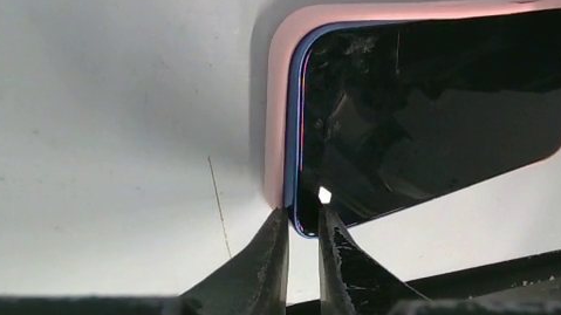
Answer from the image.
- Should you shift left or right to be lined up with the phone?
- Right
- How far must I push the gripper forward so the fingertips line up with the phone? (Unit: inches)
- 1.1 inches
